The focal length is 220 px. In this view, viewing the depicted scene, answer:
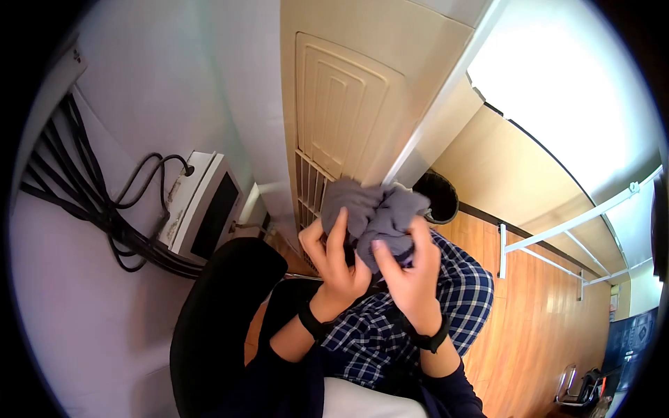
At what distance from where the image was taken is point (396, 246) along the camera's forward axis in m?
0.191

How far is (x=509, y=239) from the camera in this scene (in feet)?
4.450

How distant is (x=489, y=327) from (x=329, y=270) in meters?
1.428

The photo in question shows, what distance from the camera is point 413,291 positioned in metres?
0.207

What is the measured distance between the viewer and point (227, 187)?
408mm

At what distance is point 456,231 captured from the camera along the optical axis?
4.127 feet

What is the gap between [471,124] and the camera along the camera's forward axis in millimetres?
666

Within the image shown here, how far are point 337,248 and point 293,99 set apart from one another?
0.142 metres

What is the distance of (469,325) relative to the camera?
31.4 cm

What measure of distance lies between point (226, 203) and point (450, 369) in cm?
54.2

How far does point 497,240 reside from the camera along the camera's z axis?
130.9cm

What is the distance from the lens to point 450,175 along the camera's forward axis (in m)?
0.971

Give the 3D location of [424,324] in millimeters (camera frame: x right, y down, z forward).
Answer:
(101, 117, 225)

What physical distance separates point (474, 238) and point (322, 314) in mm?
1328

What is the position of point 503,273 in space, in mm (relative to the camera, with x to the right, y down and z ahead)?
(1137, 319, 1161)

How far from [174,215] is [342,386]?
38.0 cm

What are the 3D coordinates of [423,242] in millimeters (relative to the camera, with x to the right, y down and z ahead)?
(77, 14, 189)
